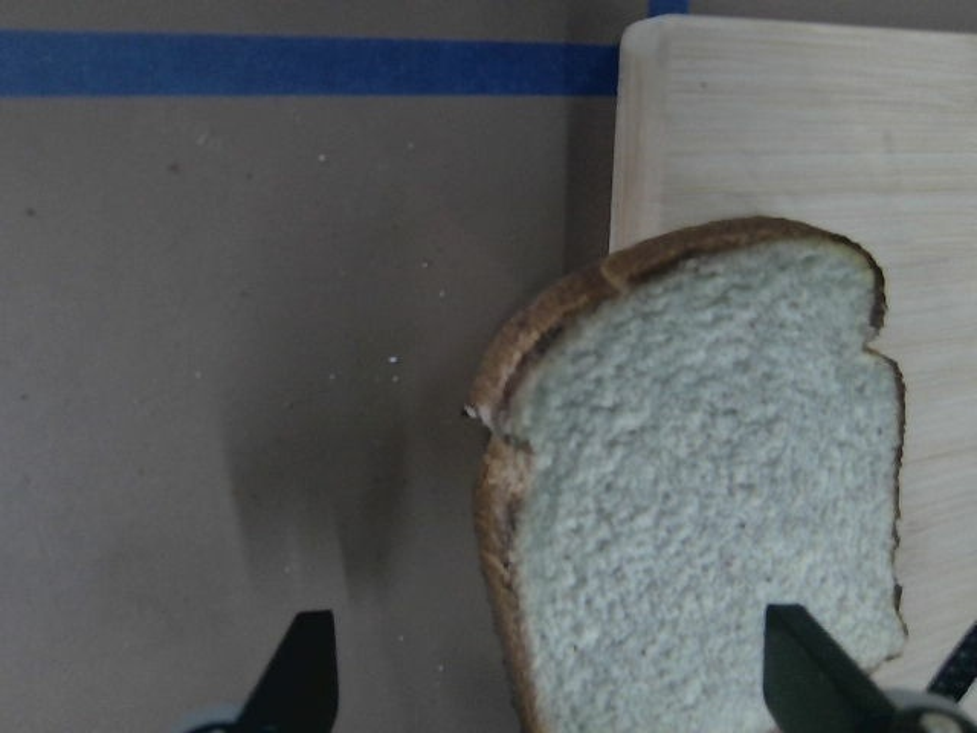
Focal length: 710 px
- How far should you strafe to line up with the bread at (690, 408) (m)?
= 0.030 to the right
- vertical offset, wrist-cam image, gripper line to the bread at (690, 408)
Use m.
= 0.050 up
